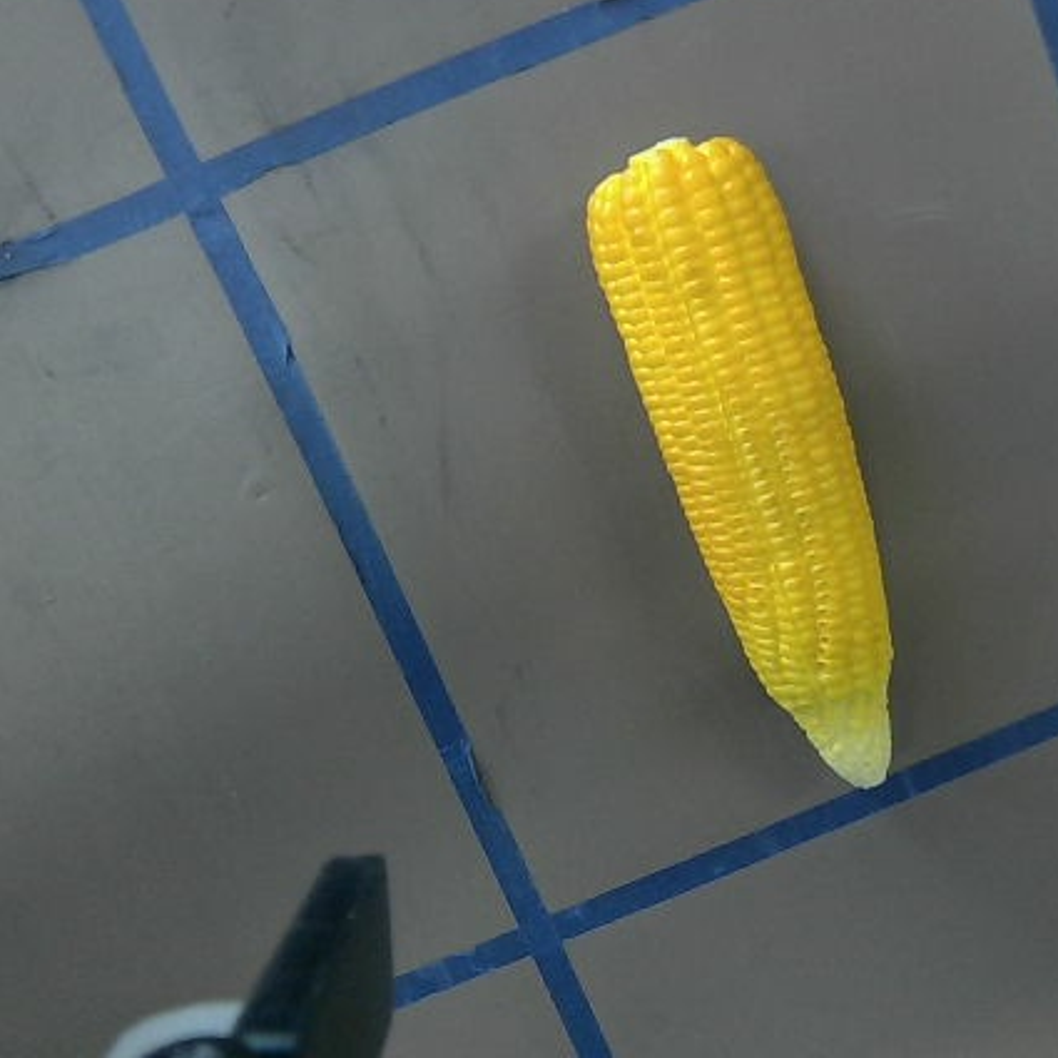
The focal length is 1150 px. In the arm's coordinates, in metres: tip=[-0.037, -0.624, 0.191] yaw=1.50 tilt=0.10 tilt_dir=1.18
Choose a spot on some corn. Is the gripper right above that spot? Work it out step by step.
Corn: pixel (693, 250)
Going straight down, the gripper lands at: (624, 576)
Offset right in the picture ≈ 0.014 m
Offset up in the picture ≈ 0.092 m
Picture right, in the arm's axes = (cos(yaw), sin(yaw)) = (cos(1.50), sin(1.50)) = (0.071, 0.997)
Picture up, in the arm's axes = (-sin(yaw), cos(yaw)) = (-0.997, 0.071)
Move = offset right · picture right + offset up · picture up = 0.014 · (0.071, 0.997) + 0.092 · (-0.997, 0.071) = (-0.091, 0.020) m
New position = tip + move = (-0.037, -0.624) + (-0.091, 0.020) = (-0.128, -0.604) m
Distance to move = √((-0.091)² + 0.020²) = 0.093 m
Lined up (within 0.02 m)? 0.093 ≥ 0.02, so no
